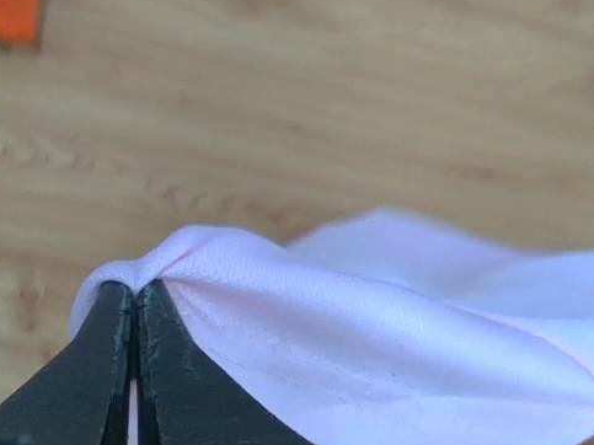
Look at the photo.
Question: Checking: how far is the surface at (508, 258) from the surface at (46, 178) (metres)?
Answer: Around 0.317m.

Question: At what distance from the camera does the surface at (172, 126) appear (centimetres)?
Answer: Approximately 52.5cm.

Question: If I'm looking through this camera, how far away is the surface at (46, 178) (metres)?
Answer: It's about 0.479m away.

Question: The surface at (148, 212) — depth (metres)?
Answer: About 0.498m.

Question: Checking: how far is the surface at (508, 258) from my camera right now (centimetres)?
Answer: 58.1cm.

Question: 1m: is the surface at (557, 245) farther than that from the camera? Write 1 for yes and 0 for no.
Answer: 0

